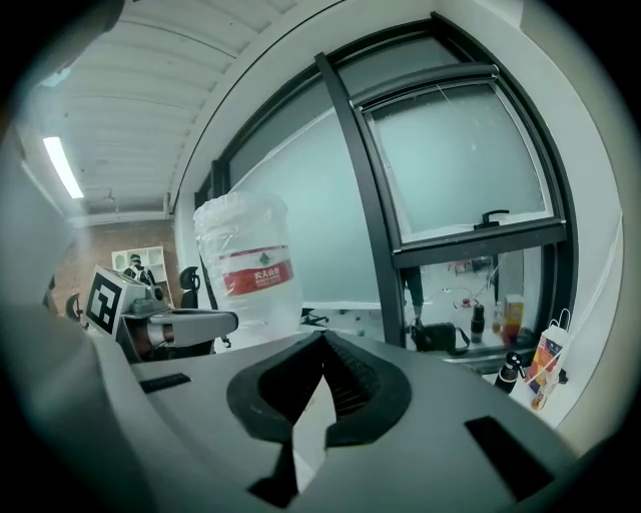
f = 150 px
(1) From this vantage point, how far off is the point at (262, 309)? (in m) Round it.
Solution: 0.35 m
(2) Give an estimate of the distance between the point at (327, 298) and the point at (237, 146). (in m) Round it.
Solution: 1.81 m
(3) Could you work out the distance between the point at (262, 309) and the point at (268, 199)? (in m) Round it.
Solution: 0.28 m
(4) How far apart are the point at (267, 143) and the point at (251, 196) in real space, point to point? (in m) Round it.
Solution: 1.15 m
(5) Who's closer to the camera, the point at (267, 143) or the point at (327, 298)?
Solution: the point at (327, 298)
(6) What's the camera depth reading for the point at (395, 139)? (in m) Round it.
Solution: 0.59 m
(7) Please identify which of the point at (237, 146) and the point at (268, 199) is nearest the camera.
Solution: the point at (268, 199)
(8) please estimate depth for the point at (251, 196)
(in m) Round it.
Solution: 0.35 m
